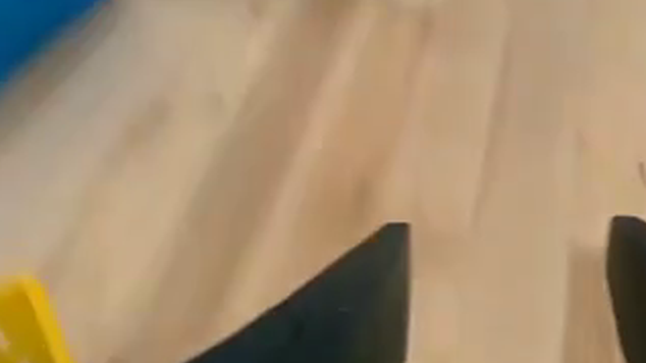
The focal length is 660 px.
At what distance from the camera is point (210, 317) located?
0.281 metres

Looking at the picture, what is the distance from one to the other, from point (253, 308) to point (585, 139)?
0.580 feet

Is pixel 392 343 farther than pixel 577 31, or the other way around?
pixel 577 31

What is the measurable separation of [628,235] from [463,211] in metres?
0.207

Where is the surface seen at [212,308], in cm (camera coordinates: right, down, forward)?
(-4.2, 5.0, 28.2)

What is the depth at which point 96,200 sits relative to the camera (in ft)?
1.047

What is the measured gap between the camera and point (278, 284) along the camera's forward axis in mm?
286

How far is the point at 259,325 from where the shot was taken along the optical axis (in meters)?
0.073

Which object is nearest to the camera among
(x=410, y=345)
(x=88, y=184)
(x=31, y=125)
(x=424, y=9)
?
(x=410, y=345)

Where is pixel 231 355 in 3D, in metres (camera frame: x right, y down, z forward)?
(-0.008, 0.016, 0.067)

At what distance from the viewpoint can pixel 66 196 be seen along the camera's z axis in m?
0.322

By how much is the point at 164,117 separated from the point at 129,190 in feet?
0.145

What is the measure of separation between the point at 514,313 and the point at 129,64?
23.6 centimetres

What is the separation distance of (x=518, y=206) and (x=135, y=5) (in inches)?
9.73

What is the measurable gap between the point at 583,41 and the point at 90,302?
27.9 centimetres

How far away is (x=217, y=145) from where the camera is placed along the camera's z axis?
13.07 inches

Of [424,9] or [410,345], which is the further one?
[424,9]

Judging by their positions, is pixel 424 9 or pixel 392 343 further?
pixel 424 9

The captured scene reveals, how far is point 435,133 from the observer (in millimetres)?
325

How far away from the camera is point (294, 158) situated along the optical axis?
1.063ft

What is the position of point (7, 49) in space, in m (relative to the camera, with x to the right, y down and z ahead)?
(-0.151, -0.065, 0.353)

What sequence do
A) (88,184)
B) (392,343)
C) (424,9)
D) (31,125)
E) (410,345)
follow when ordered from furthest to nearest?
(424,9) → (31,125) → (88,184) → (410,345) → (392,343)

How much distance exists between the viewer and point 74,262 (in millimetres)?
302
